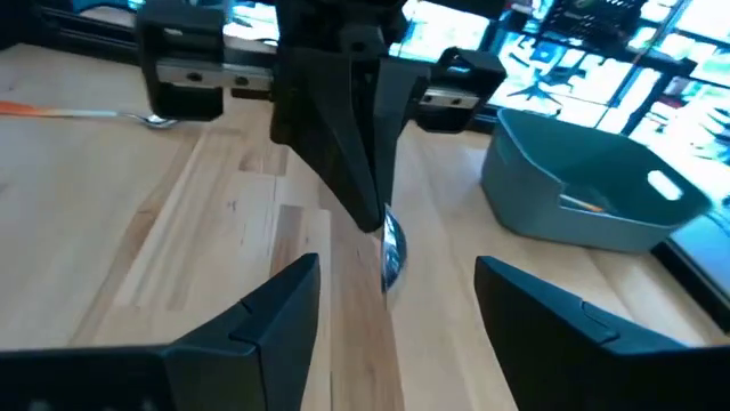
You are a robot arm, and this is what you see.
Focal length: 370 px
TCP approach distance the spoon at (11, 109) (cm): 24
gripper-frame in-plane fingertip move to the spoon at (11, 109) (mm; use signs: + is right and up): [-332, 21]
